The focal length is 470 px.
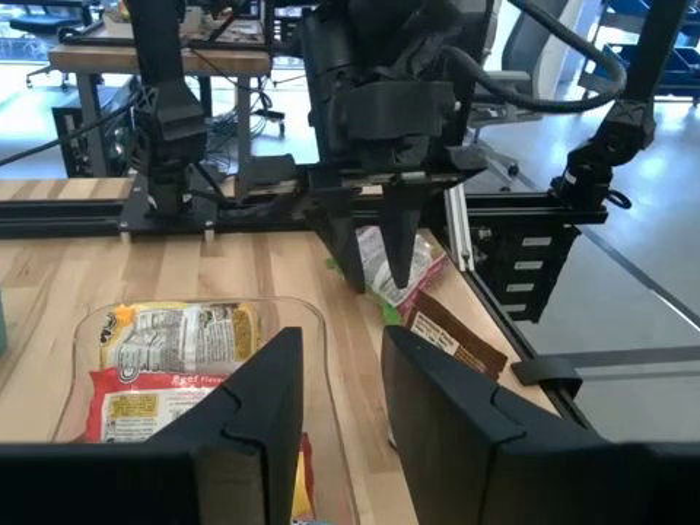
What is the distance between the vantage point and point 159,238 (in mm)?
602

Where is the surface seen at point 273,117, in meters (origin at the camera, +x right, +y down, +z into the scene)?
(-0.552, -1.034, 3.340)

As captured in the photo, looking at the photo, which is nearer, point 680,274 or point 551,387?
point 551,387

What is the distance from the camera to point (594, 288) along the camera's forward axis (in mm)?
2237

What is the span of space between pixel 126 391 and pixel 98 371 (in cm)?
3.0

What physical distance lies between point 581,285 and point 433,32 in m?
2.201

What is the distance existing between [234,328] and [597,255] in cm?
255.0

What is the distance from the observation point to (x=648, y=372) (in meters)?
1.783

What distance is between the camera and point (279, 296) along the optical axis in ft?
1.719

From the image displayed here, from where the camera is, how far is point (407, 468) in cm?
9.0

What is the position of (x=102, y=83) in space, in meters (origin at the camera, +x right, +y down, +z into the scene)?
(-1.095, -0.792, 1.994)

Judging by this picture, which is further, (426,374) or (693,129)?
(693,129)

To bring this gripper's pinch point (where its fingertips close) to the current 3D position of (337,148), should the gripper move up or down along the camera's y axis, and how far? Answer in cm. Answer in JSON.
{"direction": "up", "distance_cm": 9.8}

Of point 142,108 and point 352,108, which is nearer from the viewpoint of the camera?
point 352,108

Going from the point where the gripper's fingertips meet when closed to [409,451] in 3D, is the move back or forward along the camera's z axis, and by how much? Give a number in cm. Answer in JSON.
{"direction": "back", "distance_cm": 2.1}

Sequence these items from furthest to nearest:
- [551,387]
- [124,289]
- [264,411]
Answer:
1. [124,289]
2. [551,387]
3. [264,411]

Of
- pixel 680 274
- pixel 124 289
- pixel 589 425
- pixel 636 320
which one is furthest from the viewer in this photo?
pixel 680 274

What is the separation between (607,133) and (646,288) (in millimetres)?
1923

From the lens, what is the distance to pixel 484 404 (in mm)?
70

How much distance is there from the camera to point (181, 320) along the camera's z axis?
12.06 inches

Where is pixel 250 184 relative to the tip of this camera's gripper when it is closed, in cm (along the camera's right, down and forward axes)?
(-6.3, -6.9, 18.3)

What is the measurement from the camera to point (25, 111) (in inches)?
137.10

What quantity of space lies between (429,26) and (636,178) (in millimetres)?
3758

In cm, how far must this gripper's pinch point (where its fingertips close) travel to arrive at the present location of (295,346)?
2.1

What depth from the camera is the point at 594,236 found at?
2.603m

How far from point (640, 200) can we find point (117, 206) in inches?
131.37

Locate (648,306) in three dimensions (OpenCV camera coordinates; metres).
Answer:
(1.280, 0.193, 2.150)
